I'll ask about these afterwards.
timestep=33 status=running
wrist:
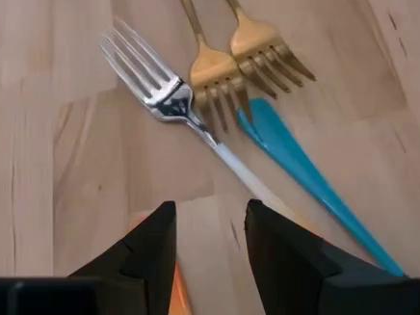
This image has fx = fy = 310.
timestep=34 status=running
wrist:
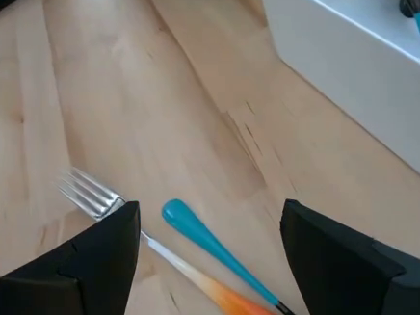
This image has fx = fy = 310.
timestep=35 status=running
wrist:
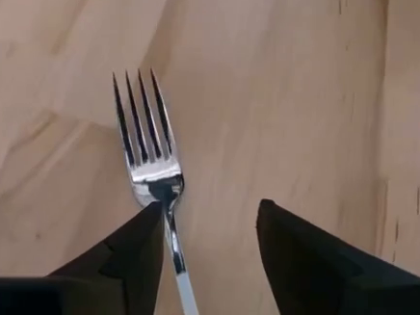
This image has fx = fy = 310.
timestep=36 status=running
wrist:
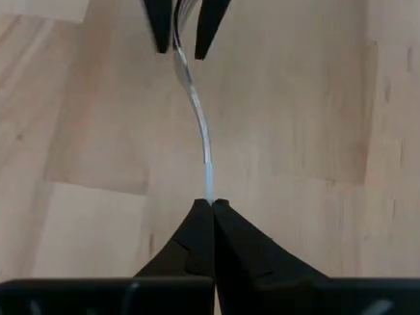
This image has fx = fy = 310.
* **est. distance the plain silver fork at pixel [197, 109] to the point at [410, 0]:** 12.3 cm
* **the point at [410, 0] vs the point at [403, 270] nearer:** the point at [403, 270]
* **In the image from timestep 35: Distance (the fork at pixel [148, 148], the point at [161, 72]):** 4.6 cm
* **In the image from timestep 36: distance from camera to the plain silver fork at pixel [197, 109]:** 14.2 cm
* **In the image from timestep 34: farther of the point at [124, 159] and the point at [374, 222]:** the point at [124, 159]
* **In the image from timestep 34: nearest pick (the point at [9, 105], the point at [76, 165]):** the point at [76, 165]
